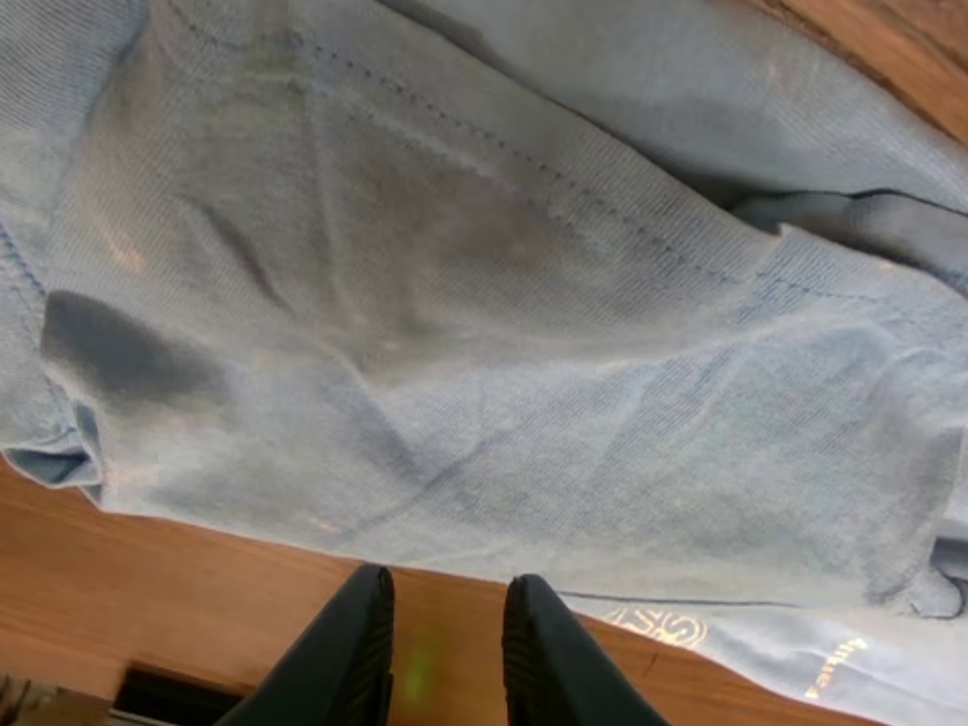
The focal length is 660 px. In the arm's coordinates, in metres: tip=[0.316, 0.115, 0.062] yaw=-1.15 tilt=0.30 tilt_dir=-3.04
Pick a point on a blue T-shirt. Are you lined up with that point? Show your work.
Blue T-shirt: pixel (471, 305)
Where the gripper would land: (480, 310)
Error right in the picture ~ -0.001 m
Error up in the picture ~ 0.014 m
Picture right, in the arm's axes = (cos(yaw), sin(yaw)) = (cos(-1.15), sin(-1.15)) = (0.408, -0.913)
Picture up, in the arm's axes = (-sin(yaw), cos(yaw)) = (0.913, 0.408)
Move = error right * picture right + error up * picture up = -0.001 * (0.408, -0.913) + 0.014 * (0.913, 0.408) = (0.012, 0.007) m
Goal = tip + move = (0.316, 0.115) + (0.012, 0.007) = (0.328, 0.122) m
Distance to move = sqrt(0.012**2 + 0.007**2) = 0.014 m
Lined up (within 0.02 m)? 0.014 < 0.02, so yes
